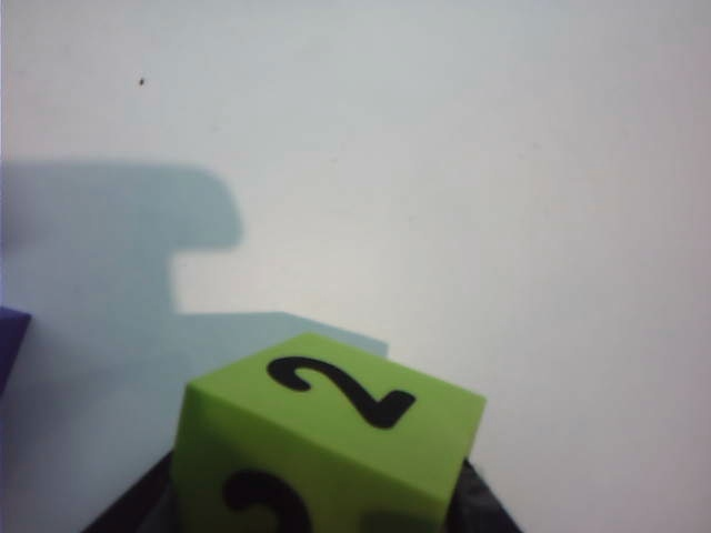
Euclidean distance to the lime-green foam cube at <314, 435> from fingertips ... 20 mm
